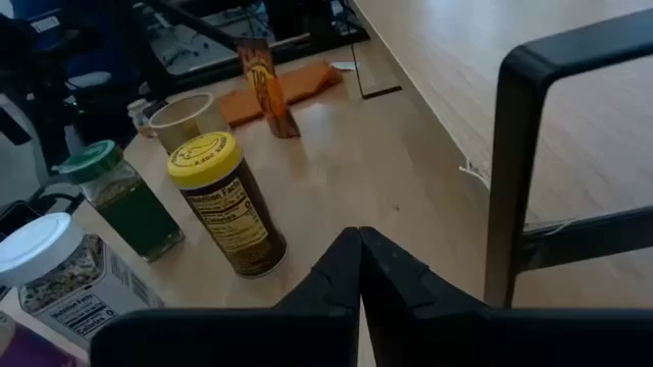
Who is nearer to the camera, the shelf leg seen at (518, 162) or pixel (515, 42)?
The shelf leg seen at (518, 162) is in front.
Who is nearer to the camera, pixel (266, 287) or pixel (237, 108)?
Pixel (266, 287) is in front.
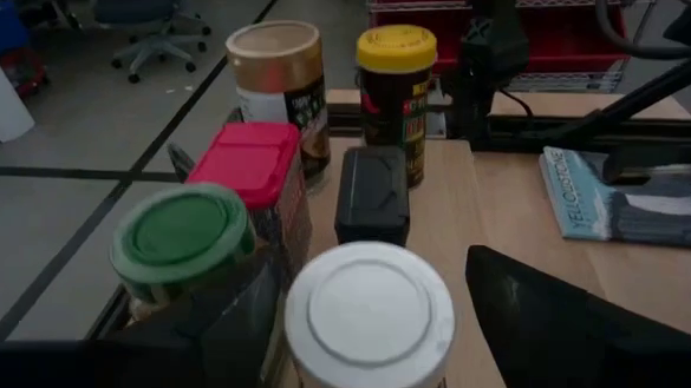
Who is nearer to the camera, pixel (262, 336) or the green-lidded jar seen at (181, 234)?
Pixel (262, 336) is in front.
Who is nearer to the camera, the upright white-lidded jar seen at (370, 317) or pixel (351, 117)?
The upright white-lidded jar seen at (370, 317) is in front.
